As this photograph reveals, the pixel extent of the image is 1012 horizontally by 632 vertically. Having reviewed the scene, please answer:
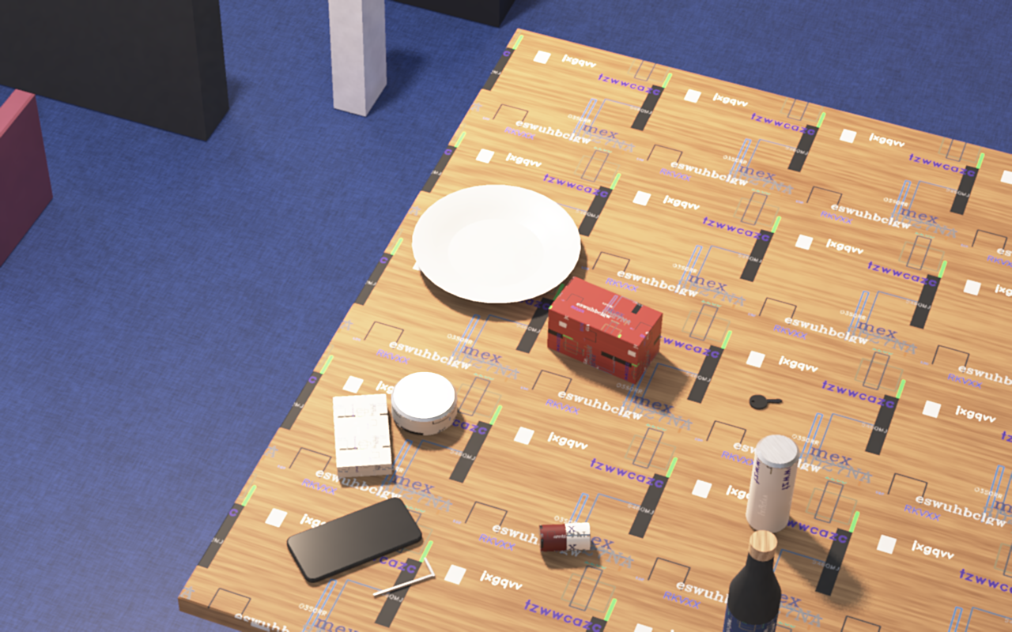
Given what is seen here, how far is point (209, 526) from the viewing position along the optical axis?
3.95 m

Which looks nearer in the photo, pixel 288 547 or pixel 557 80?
pixel 288 547

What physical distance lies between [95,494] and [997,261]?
1697mm

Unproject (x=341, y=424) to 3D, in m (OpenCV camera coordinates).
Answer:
(-0.210, 0.139, 2.884)

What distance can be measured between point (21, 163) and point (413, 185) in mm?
776

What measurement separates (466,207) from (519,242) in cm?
9.6

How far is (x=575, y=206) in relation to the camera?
10.504 ft

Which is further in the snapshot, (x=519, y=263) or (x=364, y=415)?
(x=519, y=263)

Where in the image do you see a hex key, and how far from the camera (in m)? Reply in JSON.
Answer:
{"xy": [410, 582], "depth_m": 2.736}

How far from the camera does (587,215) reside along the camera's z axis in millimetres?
3190

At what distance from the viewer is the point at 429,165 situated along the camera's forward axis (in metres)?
4.61

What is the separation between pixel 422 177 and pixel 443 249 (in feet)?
4.82

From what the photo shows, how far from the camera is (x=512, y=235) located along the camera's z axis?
3.15 metres

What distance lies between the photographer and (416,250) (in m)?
3.10

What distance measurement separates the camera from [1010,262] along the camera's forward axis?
10.299 ft

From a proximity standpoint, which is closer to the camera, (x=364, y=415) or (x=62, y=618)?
(x=364, y=415)

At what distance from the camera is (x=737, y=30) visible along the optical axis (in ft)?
16.16

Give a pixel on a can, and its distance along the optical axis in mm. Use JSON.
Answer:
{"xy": [424, 404], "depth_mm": 2893}

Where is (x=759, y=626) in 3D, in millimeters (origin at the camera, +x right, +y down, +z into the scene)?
(288, 353, 2568)
